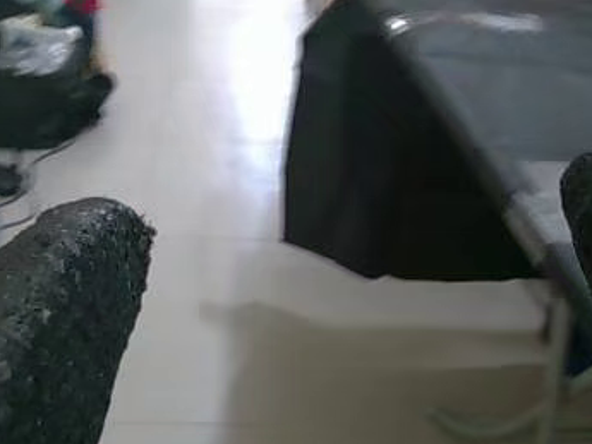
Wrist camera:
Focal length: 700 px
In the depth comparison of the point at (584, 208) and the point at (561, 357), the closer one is the point at (584, 208).
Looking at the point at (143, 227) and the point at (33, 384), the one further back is the point at (143, 227).
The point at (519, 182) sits 473 millimeters from the camera.
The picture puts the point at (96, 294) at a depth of 84 millimeters.
